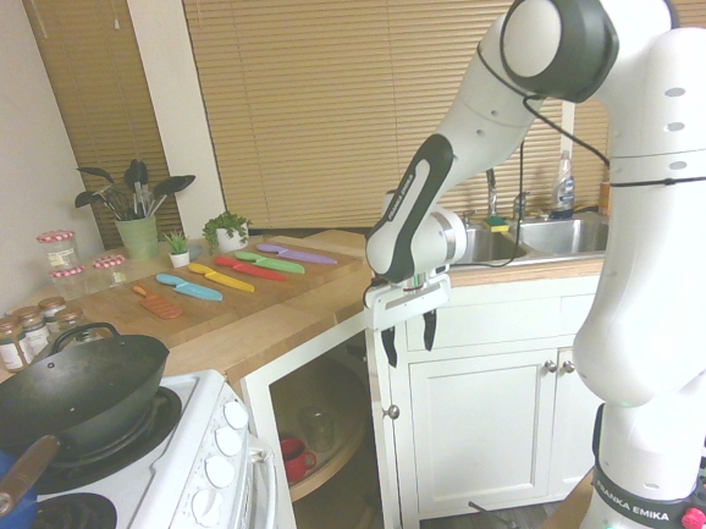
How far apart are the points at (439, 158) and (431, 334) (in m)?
0.457
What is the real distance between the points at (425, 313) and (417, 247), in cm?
26.8
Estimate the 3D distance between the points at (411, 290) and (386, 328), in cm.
8.8
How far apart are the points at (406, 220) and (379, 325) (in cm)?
26.6
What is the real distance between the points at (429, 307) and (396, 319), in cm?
8.4
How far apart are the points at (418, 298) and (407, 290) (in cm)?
4.3
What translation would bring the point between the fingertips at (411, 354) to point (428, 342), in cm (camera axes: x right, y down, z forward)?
3.7, -2.5, 0.8
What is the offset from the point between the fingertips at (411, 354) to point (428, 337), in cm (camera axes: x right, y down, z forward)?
3.6, -3.6, 0.3
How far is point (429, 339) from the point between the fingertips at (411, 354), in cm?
5.1
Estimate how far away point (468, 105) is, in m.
0.620
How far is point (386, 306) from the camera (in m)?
0.910
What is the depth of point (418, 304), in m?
0.955
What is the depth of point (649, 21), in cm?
47.2
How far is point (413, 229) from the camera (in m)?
0.714
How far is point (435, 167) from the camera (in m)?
0.648
